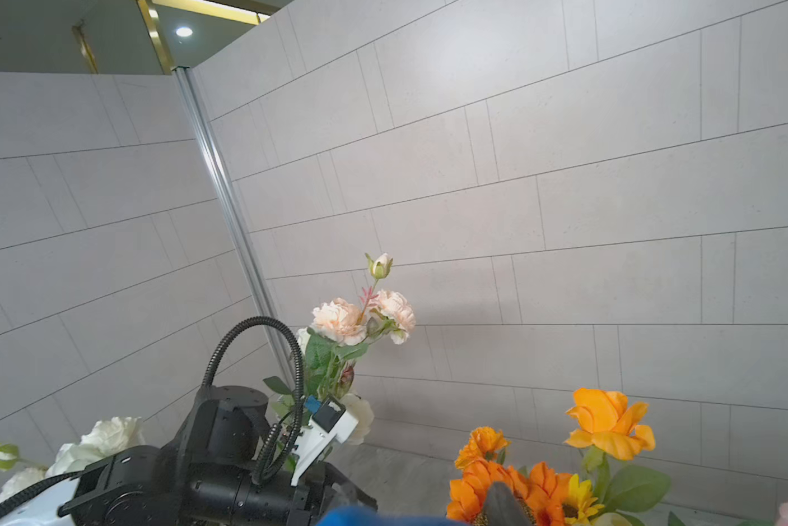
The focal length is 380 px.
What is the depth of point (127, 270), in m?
0.77
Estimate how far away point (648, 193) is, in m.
0.54
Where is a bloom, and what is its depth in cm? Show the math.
Position in the image: (339, 323)
Edges: (315, 308), (366, 333)
Apparent size = √((366 - 315)² + (333 - 308)²) = 57 px
Actual size ≈ 7.2 cm
Distance from the camera = focal length × actual size / apparent size = 380 × 7.2 / 57 = 48.0 cm
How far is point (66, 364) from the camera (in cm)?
68.1
